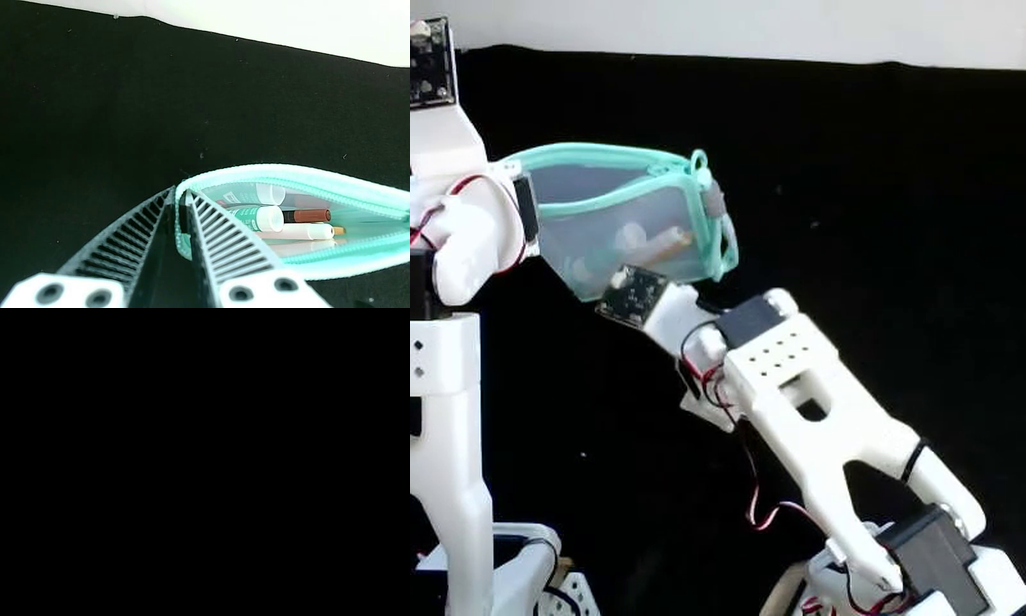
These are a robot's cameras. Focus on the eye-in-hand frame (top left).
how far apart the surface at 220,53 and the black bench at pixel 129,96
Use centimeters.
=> 9.6
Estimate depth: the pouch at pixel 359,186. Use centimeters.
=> 14.6
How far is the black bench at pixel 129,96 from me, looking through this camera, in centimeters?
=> 26.8
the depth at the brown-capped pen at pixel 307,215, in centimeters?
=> 17.2
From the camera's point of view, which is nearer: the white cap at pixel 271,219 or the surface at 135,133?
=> white cap at pixel 271,219
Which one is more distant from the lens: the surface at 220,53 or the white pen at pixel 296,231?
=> surface at 220,53
